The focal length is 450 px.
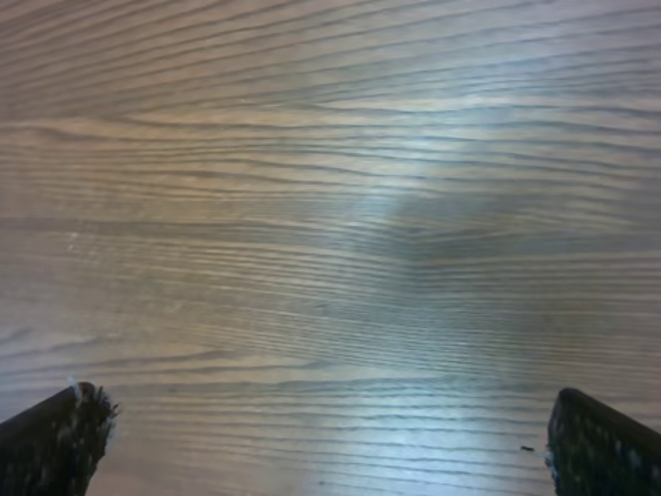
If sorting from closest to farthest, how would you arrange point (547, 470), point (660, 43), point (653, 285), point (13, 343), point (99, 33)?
point (660, 43) → point (653, 285) → point (547, 470) → point (99, 33) → point (13, 343)

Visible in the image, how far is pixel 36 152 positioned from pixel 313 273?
22.9 centimetres

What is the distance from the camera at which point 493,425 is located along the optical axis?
271 millimetres

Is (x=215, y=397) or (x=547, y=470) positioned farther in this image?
(x=215, y=397)

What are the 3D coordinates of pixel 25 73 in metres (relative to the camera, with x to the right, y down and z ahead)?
(-0.219, -0.125, 0.319)

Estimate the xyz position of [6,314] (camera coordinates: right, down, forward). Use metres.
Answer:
(-0.272, 0.056, 0.374)

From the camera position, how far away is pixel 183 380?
0.333 metres

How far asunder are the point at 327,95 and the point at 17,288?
0.300m

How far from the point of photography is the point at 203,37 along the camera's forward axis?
0.275 meters

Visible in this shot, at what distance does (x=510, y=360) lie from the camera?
0.852ft

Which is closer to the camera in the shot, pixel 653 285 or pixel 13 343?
pixel 653 285

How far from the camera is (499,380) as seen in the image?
264mm

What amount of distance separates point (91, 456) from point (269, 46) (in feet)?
0.783

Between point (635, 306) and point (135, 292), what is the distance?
32.0 centimetres

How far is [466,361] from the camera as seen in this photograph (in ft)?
0.879

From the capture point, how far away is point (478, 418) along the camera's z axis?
0.895ft

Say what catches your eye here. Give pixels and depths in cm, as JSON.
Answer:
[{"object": "wood-grain table", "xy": [339, 207], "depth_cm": 27.2}]

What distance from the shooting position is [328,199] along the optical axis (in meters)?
0.272
